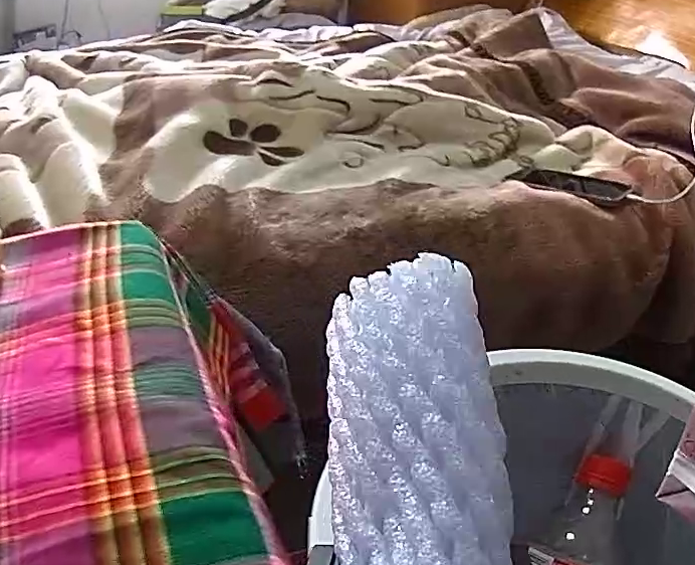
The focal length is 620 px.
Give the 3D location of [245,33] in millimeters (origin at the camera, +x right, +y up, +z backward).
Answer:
(-291, 693, -1604)

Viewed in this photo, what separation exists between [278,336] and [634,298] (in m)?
0.41

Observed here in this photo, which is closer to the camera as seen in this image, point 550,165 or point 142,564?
point 142,564

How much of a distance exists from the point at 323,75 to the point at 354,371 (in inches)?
31.21

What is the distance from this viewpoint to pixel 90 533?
207 millimetres

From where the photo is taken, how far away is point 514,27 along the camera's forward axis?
137.5cm

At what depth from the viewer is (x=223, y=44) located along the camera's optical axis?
147.7cm

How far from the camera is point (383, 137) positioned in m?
0.83

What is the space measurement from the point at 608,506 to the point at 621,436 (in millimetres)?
40

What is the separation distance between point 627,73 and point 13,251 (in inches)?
41.49

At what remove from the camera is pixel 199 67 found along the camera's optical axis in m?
1.15

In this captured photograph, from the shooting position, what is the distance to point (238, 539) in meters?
0.21

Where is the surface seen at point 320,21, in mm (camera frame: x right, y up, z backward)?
(-121, 991, -2199)

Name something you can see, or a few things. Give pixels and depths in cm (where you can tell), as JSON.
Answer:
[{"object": "white foam net sleeve", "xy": [415, 554]}, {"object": "phone", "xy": [575, 184], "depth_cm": 73.0}, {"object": "pink-and-green plaid cloth", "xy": [79, 501], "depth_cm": 22.1}, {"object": "brown blanket", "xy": [381, 170], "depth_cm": 73.2}, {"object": "red-capped cola bottle", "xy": [585, 554], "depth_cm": 28.7}]

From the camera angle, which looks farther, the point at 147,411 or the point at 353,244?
the point at 353,244

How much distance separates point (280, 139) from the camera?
79.5cm

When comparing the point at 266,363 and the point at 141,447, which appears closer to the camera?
the point at 141,447

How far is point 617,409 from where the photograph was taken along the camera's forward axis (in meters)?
0.31
